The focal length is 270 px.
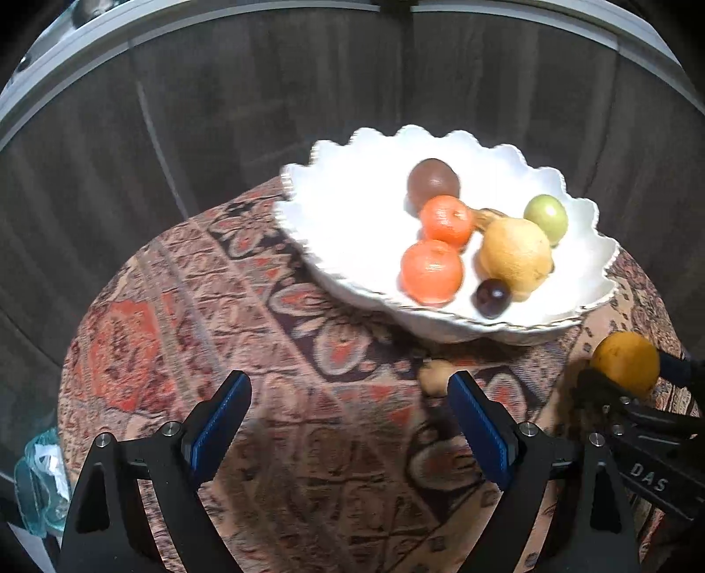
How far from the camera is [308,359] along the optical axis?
6.74 inches

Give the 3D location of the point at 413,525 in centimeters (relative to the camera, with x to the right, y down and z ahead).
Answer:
(3.4, 11.8, 10.2)

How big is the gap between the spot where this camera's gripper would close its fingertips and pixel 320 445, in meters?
0.05

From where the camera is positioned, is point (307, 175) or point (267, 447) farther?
point (307, 175)

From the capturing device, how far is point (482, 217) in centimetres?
22.2

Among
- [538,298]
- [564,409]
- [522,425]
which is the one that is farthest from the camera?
[538,298]

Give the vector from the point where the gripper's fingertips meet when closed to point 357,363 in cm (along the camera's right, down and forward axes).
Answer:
(0.6, 0.6, 3.8)

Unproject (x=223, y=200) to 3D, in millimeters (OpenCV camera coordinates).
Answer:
(-196, -154, 373)

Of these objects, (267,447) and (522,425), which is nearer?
(522,425)

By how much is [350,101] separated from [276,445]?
499 mm

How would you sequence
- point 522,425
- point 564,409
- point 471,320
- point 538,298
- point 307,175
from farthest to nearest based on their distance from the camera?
point 307,175 > point 538,298 > point 564,409 > point 471,320 > point 522,425

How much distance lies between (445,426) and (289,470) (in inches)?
3.63

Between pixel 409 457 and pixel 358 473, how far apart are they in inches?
1.16

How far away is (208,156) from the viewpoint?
1.023 ft

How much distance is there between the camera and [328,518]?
0.11 meters

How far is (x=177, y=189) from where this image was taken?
311 millimetres

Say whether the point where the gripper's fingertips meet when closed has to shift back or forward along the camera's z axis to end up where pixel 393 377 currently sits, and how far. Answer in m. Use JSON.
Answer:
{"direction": "forward", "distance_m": 0.031}

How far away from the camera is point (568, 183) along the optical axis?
0.27m

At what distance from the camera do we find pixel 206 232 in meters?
0.27

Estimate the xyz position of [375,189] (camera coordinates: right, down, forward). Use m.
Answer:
(0.027, -0.112, 0.264)

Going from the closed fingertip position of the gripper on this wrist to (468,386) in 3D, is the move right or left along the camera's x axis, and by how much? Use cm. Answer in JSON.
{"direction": "right", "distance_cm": 4.7}

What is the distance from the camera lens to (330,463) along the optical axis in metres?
0.13

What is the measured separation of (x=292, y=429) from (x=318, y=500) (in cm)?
4.5

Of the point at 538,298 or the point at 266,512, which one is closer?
the point at 266,512

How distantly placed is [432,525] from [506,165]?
337 mm

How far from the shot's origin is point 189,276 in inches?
8.92

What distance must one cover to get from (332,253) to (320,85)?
344 mm
